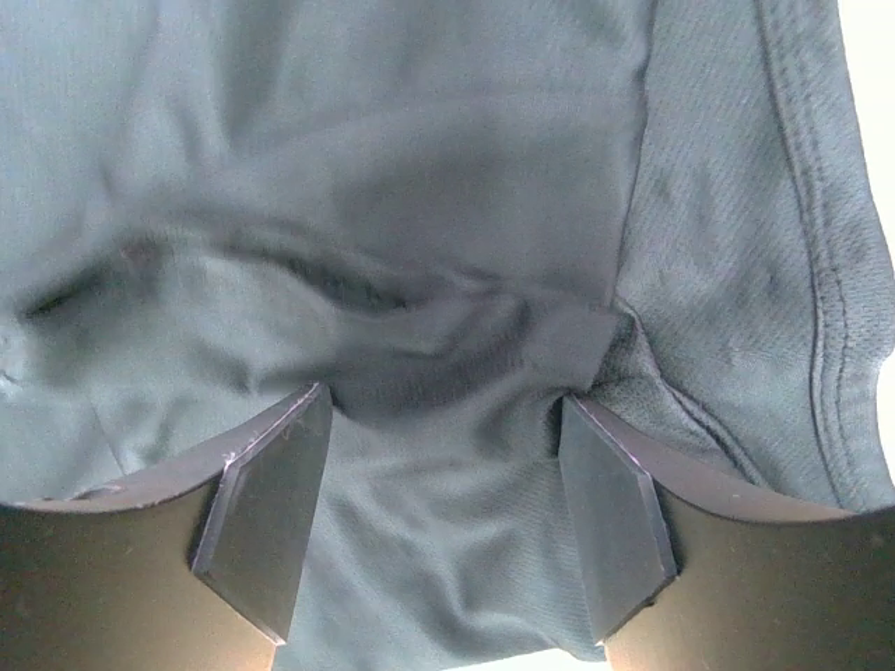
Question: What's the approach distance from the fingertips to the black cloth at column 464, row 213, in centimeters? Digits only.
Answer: 2.9

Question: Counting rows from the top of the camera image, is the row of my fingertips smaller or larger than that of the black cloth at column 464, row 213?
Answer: larger

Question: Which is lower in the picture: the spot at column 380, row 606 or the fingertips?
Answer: the spot at column 380, row 606

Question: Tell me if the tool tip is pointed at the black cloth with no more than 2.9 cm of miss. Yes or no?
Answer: no

